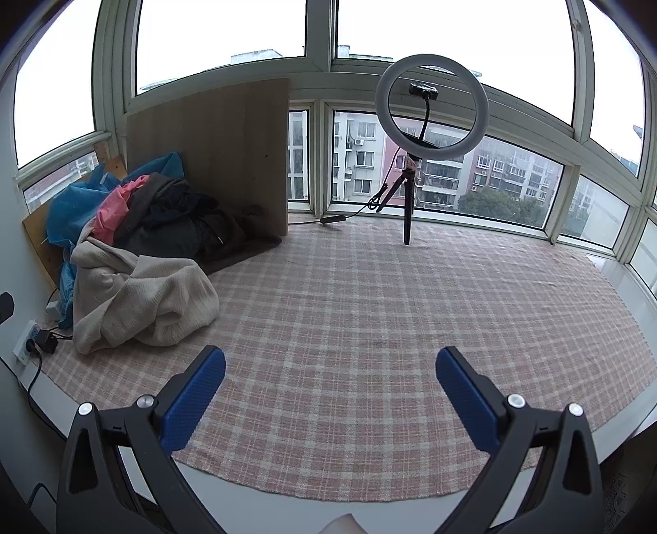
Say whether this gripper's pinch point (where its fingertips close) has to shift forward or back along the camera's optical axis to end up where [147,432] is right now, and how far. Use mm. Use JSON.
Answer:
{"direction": "back", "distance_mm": 80}

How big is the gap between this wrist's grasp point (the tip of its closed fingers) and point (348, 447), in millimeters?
217

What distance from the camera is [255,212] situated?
590 mm

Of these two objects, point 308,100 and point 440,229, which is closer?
point 308,100

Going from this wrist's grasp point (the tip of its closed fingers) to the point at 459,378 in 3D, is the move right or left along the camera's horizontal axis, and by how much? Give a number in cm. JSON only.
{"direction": "right", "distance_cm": 5.1}

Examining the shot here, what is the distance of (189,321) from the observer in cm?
36.9

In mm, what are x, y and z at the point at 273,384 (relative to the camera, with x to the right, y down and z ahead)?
(-79, 155, 326)

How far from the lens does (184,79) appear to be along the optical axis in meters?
0.47

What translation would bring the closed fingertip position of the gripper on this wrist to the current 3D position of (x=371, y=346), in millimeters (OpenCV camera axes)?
(64, 76, 252)

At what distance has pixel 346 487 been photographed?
0.700ft

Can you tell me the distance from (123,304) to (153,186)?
0.26 meters

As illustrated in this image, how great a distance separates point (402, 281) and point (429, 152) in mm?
296

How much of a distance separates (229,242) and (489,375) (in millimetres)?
583

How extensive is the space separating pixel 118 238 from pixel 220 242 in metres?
0.24

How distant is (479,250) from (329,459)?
2.050 feet

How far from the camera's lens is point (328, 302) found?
456mm

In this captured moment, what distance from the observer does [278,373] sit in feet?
1.12

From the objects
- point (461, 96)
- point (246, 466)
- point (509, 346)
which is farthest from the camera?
point (461, 96)

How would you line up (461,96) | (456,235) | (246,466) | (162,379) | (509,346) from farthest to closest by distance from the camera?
1. (456,235)
2. (461,96)
3. (509,346)
4. (162,379)
5. (246,466)

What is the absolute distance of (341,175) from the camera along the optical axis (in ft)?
2.32

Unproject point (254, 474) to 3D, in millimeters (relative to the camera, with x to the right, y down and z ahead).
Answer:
(-90, 238, 222)

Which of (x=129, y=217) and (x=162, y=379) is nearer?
(x=162, y=379)

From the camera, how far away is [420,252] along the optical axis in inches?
23.31

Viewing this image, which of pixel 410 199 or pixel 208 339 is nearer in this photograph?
pixel 208 339

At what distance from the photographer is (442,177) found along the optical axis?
0.68m

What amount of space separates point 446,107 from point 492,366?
1.929 feet

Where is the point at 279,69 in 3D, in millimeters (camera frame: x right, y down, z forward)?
(-125, -508, 468)
